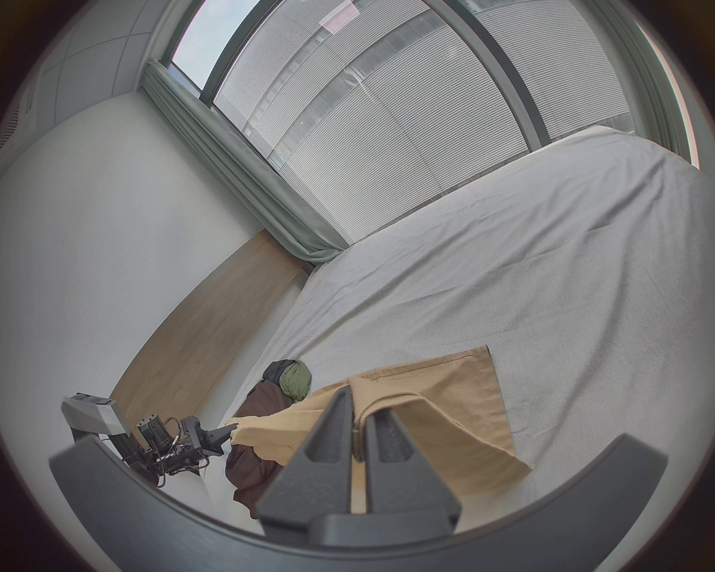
The estimated depth of pixel (275, 383) from the camera is 0.537 meters.
The estimated depth of pixel (481, 301) from the camera is 0.335 meters.
The estimated depth of pixel (251, 157) from the camera is 0.978 meters.
The estimated depth of pixel (210, 417) from the camera is 0.682 meters.
The estimated depth of pixel (198, 347) from the camera is 0.754 meters.
